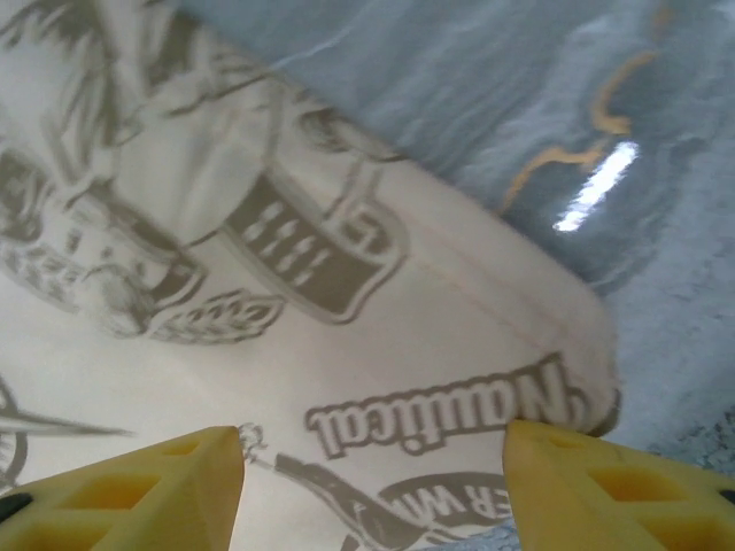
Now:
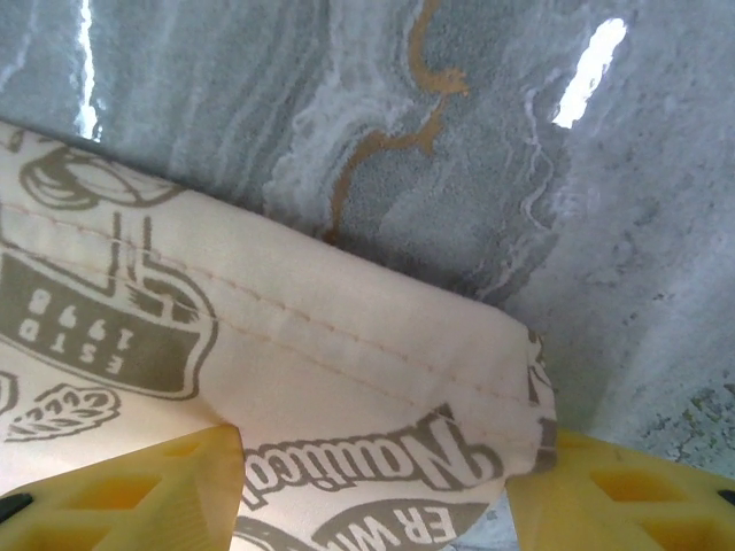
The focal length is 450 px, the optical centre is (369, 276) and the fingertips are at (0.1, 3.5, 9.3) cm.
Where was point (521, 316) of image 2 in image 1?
[615, 310]
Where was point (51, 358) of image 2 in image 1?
[257, 259]
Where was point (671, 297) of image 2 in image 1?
[727, 319]
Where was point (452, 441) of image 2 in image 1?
[559, 382]
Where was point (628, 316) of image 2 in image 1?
[692, 328]
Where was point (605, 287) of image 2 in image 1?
[681, 300]
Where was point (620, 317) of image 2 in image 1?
[686, 327]
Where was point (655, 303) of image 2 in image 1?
[714, 322]
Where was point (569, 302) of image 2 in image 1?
[651, 307]
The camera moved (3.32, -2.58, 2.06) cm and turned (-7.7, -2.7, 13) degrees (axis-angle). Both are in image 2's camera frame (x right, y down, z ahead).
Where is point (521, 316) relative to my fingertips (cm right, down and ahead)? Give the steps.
In image 1: (615, 310)
Lens distortion: small
With the camera's turn undone = (615, 310) rotated by (7.7, 2.7, -13) degrees = (640, 189)
Shift in y = 189 - 316 = -127 px
Pixels from centre = 189 - 276 = -87 px
Depth = (focal length · move down - pixels from centre · move ahead) / shift = (450 · (-2.58) - (-87) · 2.06) / (-127) = (-1161 - (-179.22)) / (-127) = -981.78 / (-127) = 7.7 cm
Right of the camera = (x - centre x) · depth / focal length = (521 - 369) · 7.7 / 450 = 2.6 cm
Down from the camera = (y - centre y) · depth / focal length = (316 - 276) · 7.7 / 450 = 0.7 cm
Offset = (right, down, depth) - fingertips = (2.6, 0.7, 7.7) - (0.1, 3.5, 9.3) = (2.5, -2.8, -1.6) cm
Would the fingertips close on that exact spot? no
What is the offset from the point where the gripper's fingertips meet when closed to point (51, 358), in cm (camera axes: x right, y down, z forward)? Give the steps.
In image 1: (257, 259)
Lens distortion: small
With the camera's turn undone = (257, 259) rotated by (7.7, 2.7, -13) degrees = (270, 222)
Shift in x = 270 - 51 = 219 px
Pixels from centre = 270 - 369 = -99 px
Depth = (focal length · move right - pixels from centre · move ahead) / shift = (450 · 3.32 - (-99) · 2.06) / 219 = (1494 - (-203.94)) / 219 = 1697.94 / 219 = 7.8 cm
Right of the camera = (x - centre x) · depth / focal length = (51 - 369) · 7.8 / 450 = -5.5 cm
Down from the camera = (y - centre y) · depth / focal length = (358 - 276) · 7.8 / 450 = 1.4 cm
Offset = (right, down, depth) - fingertips = (-5.5, 1.4, 7.8) - (0.1, 3.5, 9.3) = (-5.6, -2.1, -1.5) cm
Would the fingertips close on that exact spot? no
